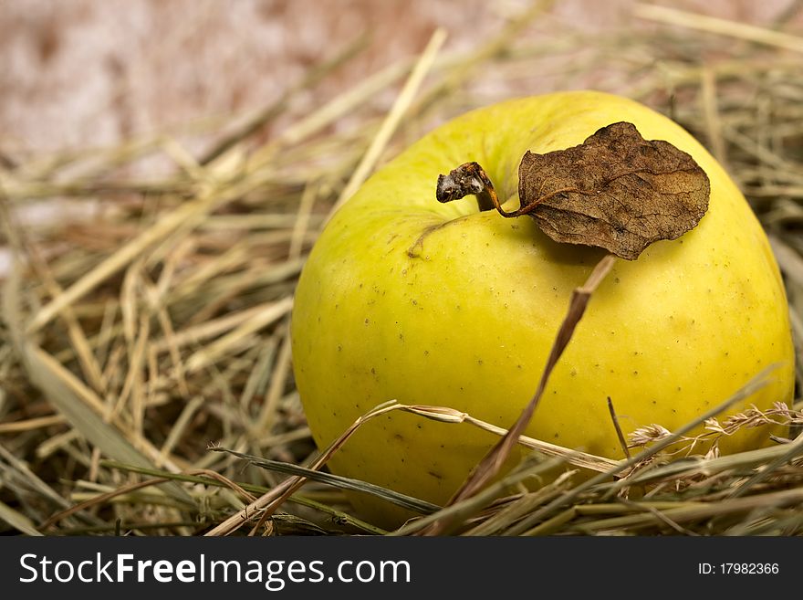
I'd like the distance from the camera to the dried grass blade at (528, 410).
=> From the lens, the dried grass blade at (528, 410) is about 7.7 inches away.
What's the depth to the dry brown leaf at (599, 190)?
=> The depth at the dry brown leaf at (599, 190) is 8.4 inches.
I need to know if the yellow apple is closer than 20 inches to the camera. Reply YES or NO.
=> YES.
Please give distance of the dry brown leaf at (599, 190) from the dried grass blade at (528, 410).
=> Taking depth into account, the dry brown leaf at (599, 190) and the dried grass blade at (528, 410) are 1.6 inches apart.
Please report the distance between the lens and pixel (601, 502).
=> Pixel (601, 502) lies at roughly 8.1 inches from the camera.
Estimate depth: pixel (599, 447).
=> The distance between the lens and pixel (599, 447) is 8.5 inches.
